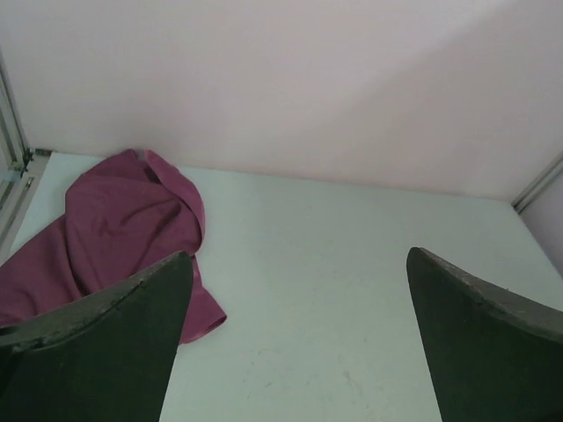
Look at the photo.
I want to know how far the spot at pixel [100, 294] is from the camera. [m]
0.098 meters
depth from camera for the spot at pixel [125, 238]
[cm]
61.7 centimeters
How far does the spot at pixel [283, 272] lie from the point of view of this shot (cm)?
66.9 centimeters
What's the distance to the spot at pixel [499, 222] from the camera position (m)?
0.916 meters
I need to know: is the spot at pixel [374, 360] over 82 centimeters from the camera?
no
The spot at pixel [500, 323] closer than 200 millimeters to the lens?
yes
